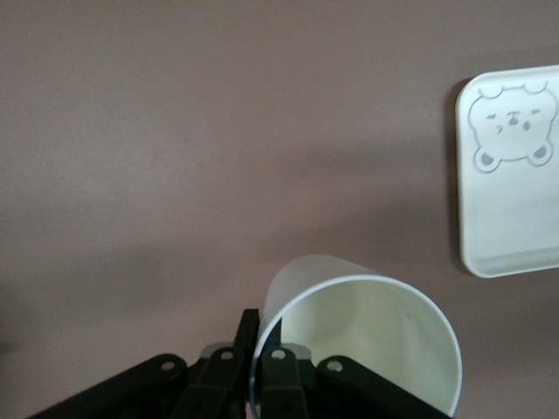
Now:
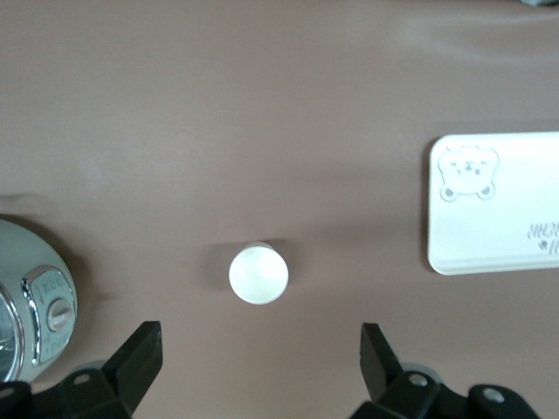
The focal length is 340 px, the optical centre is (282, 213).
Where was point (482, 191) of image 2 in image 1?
[535, 154]
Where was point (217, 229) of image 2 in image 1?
[153, 242]
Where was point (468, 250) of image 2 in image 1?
[519, 239]
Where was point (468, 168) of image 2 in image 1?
[513, 121]
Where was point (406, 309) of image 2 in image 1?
hidden
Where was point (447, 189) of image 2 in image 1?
[484, 155]
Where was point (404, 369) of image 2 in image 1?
on the gripper
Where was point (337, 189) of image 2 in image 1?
[324, 169]
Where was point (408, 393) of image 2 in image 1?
on the gripper
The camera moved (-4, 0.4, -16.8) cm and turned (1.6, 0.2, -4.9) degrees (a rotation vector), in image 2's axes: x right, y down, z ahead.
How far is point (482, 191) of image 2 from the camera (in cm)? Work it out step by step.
Same point in image 1: (535, 154)
Lens distortion: small
With the camera's turn undone = (535, 154) rotated by (-1.6, -0.2, 4.9) degrees = (536, 185)
Disparity in x = 536 − 482 = 54 px
Pixels from centre = 536 − 282 = 254 px
Depth = (focal length × move right − pixels from centre × move ahead) / disparity = (340 × (-4) − 254 × (-16.8)) / 54 = (-1360 − (-4267.2)) / 54 = 2907.2 / 54 = 53.8 cm
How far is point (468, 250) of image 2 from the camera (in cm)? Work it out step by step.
Same point in image 1: (519, 239)
Lens distortion: small
With the camera's turn undone = (519, 239) rotated by (-1.6, -0.2, 4.9) degrees = (515, 269)
Disparity in x = 515 − 468 = 47 px
Pixels from centre = 515 − 282 = 233 px
Depth = (focal length × move right − pixels from centre × move ahead) / disparity = (340 × (-4) − 233 × (-16.8)) / 47 = (-1360 − (-3914.4)) / 47 = 2554.4 / 47 = 54.3 cm
